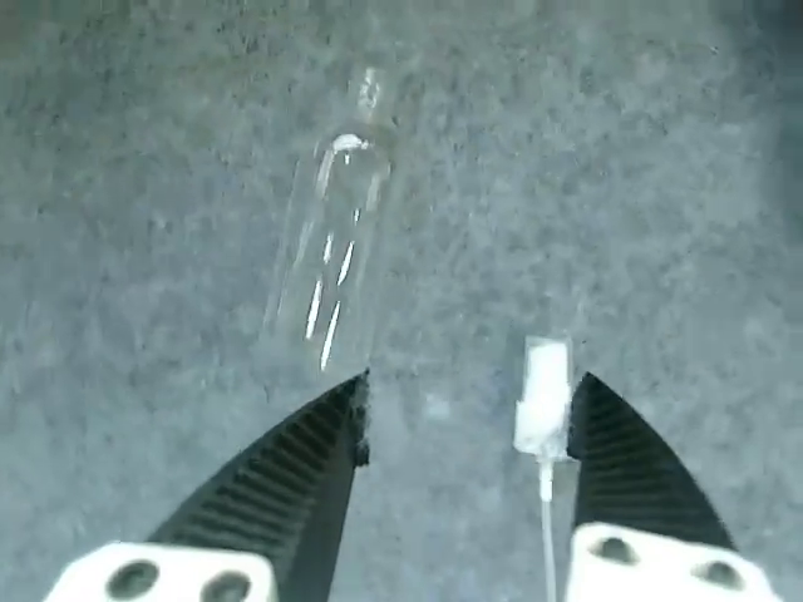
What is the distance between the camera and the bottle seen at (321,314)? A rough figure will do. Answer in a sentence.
From the viewpoint of this photo, the bottle seen at (321,314) is 9 in away.

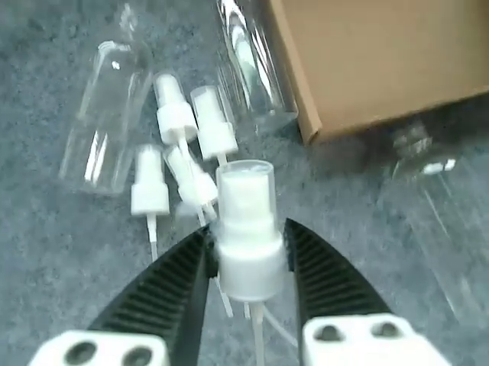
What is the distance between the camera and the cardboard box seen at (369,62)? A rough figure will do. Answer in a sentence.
From the viewpoint of this photo, the cardboard box seen at (369,62) is 9 in away.

